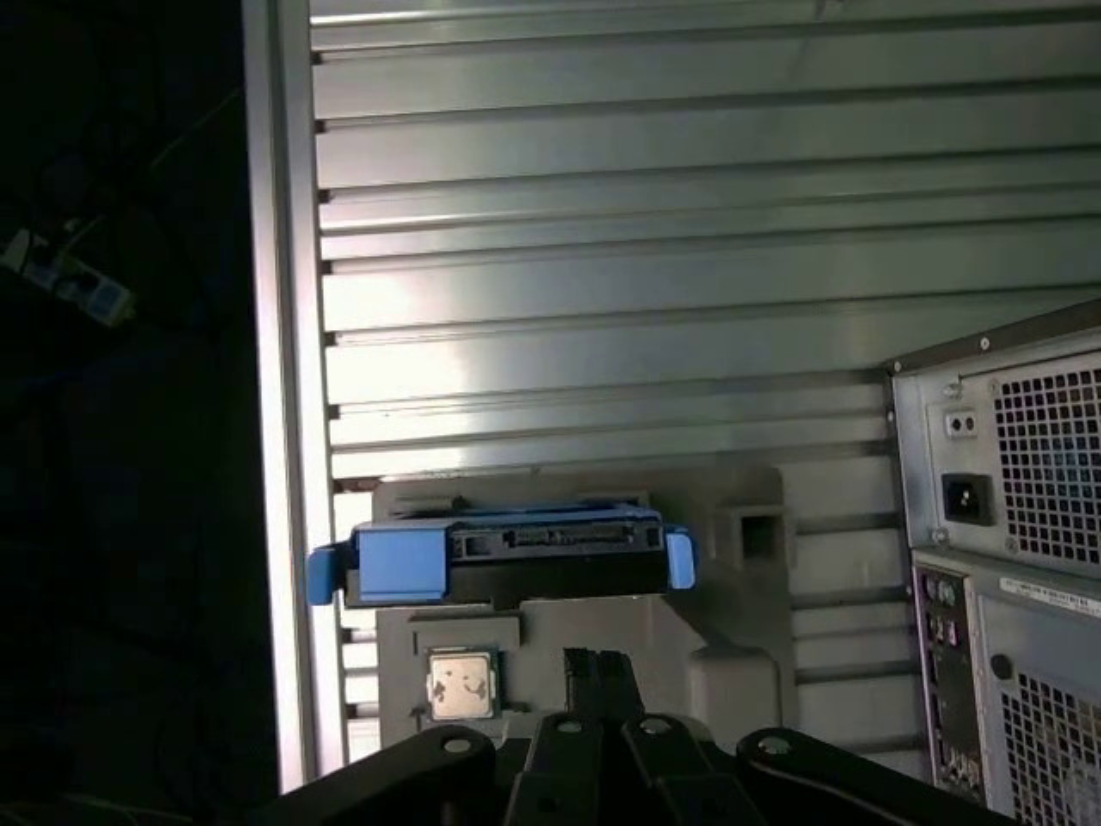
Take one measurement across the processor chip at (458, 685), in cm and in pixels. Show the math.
Real size ~ 3.4 cm
Opposite edges: (427, 685), (496, 685)
Size in the image = 496 - 427 = 69 px
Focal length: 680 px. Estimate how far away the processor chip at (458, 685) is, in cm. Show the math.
Depth = focal length * real size / size in the image = 680 * 3.4 / 69 = 33.5 cm
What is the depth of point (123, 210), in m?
1.16
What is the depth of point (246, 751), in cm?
113.9
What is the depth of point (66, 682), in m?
1.13
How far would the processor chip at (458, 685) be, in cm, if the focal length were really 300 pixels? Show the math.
Depth = focal length * real size / size in the image = 300 * 3.4 / 69 = 14.8 cm
